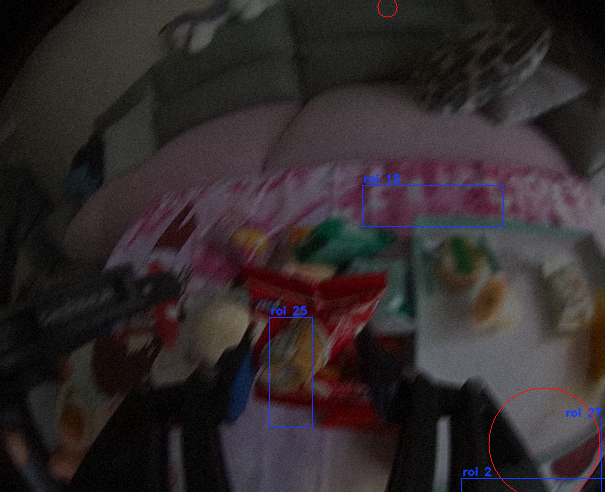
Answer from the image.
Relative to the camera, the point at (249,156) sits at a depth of 0.49 meters.
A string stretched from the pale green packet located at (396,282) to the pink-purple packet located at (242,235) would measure 0.17 meters.
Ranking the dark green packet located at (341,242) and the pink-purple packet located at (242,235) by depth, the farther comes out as the pink-purple packet.
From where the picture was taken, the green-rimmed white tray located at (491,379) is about 0.13 meters away.
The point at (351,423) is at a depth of 0.14 meters.
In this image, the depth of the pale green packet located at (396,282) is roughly 0.17 meters.
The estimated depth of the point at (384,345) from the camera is 0.17 meters.
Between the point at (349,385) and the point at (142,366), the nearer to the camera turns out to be the point at (349,385).
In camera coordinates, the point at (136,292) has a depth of 0.08 meters.
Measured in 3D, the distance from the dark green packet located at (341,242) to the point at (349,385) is 0.10 meters.
